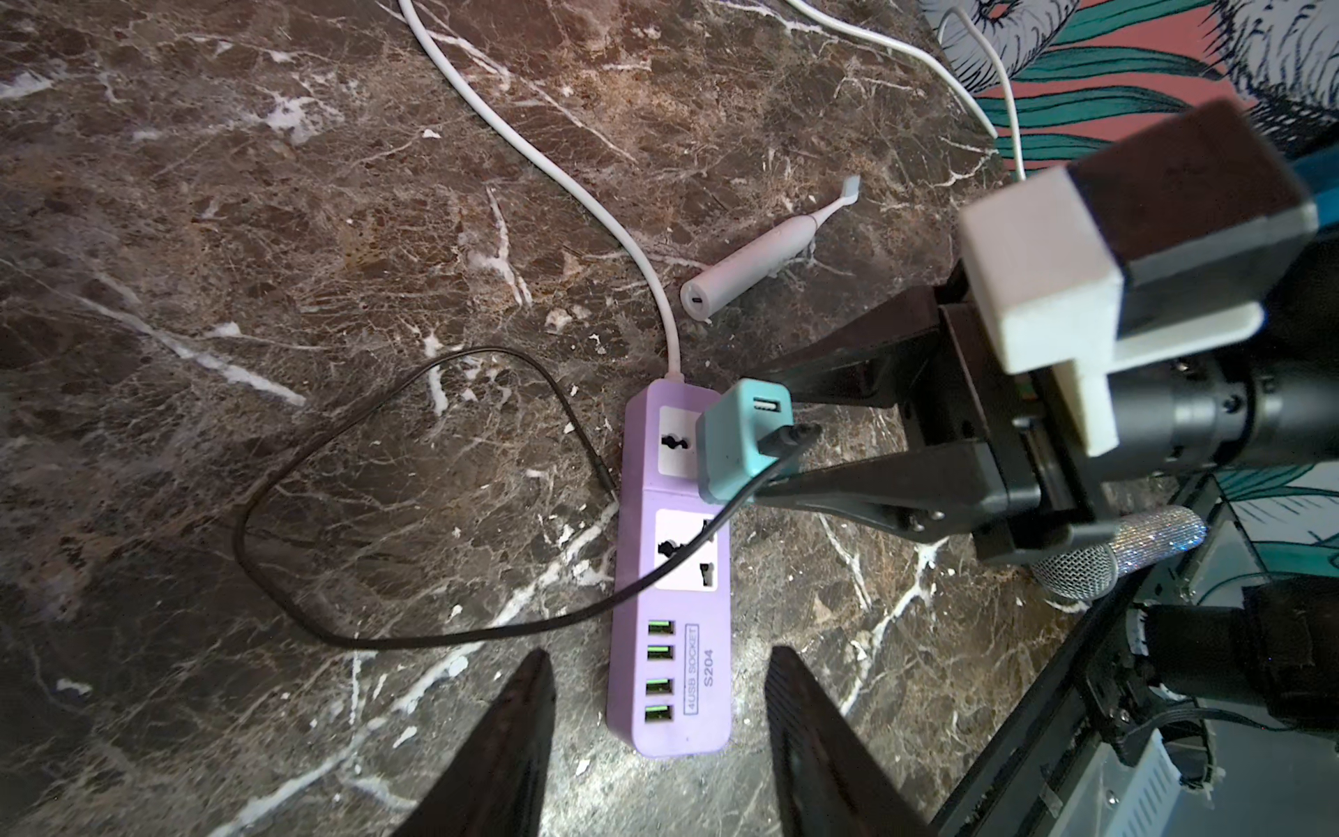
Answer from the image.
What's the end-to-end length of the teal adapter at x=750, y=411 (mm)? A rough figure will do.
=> 53 mm
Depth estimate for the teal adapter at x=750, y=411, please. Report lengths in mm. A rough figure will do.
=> 184 mm
